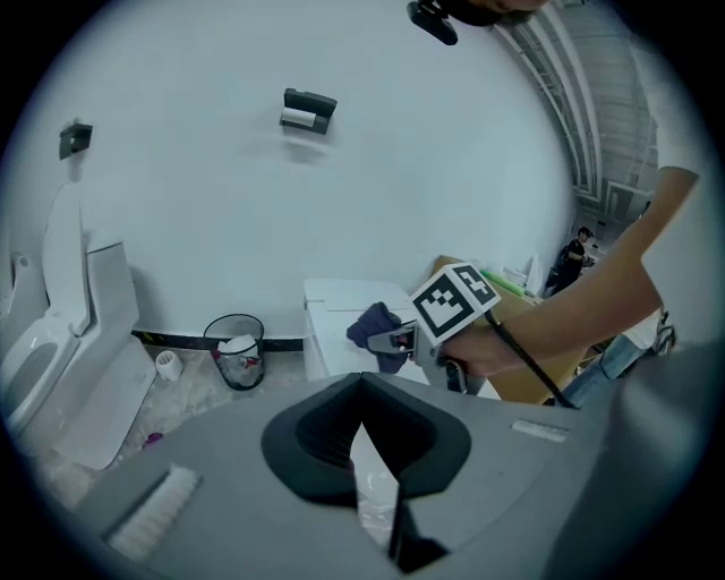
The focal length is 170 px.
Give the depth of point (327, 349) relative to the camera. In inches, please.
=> 13.2
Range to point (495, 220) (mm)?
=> 951
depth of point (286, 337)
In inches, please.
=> 32.2
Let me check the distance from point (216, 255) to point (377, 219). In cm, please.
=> 66.9
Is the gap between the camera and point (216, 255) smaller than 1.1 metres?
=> Yep
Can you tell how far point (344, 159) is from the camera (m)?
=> 0.543
